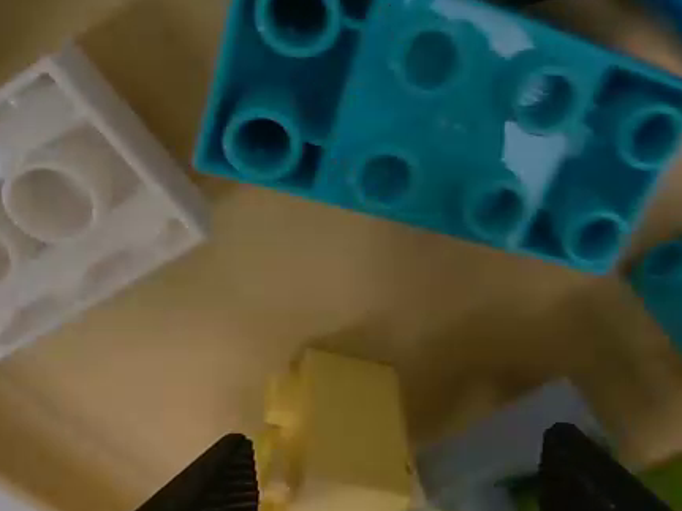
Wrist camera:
1. I want to know the distance between the gripper fingertips and the yellow block at (x=336, y=489). I need it in mm. Number only.
17
